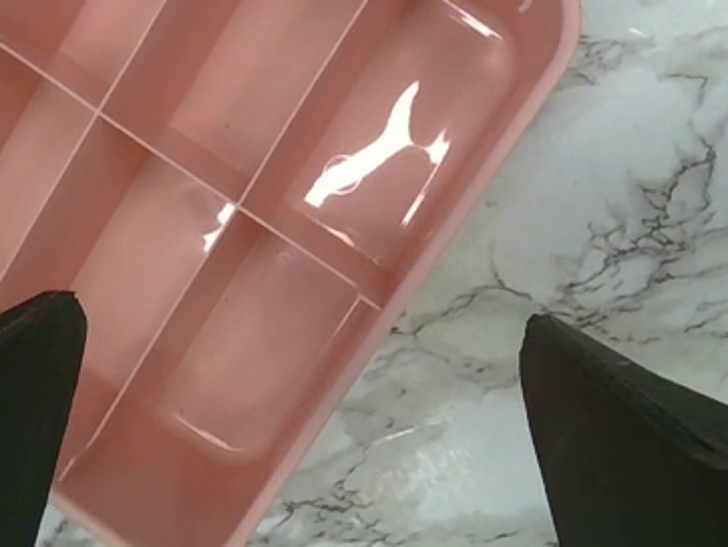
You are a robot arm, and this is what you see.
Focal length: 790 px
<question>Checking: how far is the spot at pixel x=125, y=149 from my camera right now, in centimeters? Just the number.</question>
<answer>30.3</answer>
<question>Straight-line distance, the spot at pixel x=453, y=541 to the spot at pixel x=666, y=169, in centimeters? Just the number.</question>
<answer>17.5</answer>
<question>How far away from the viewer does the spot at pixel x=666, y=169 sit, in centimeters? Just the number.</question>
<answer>31.2</answer>
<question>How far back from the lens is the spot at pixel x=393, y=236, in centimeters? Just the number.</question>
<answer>32.3</answer>
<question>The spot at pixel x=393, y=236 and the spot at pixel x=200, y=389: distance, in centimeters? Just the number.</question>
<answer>10.6</answer>
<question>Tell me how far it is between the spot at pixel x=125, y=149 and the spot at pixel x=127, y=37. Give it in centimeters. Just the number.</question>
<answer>5.7</answer>
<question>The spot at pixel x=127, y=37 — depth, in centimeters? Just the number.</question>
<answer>32.5</answer>
